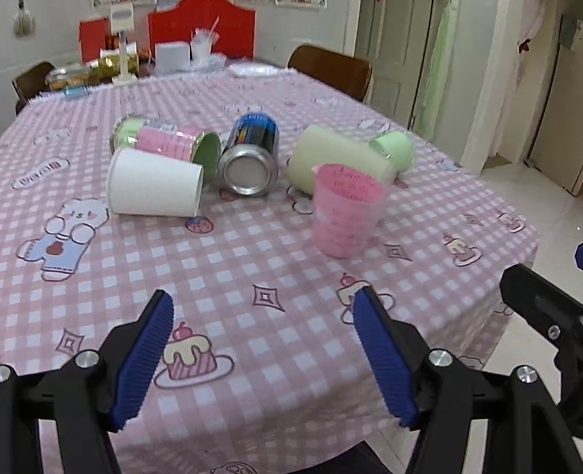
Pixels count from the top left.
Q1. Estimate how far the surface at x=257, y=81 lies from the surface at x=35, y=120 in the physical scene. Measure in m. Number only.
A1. 0.575

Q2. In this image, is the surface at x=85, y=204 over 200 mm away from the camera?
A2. Yes

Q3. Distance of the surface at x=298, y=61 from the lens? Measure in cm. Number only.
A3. 112.3

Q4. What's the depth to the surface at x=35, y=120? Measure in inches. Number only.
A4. 19.6

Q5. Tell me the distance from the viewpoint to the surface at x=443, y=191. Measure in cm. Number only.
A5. 43.1

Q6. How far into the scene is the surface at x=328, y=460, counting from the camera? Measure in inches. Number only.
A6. 13.0

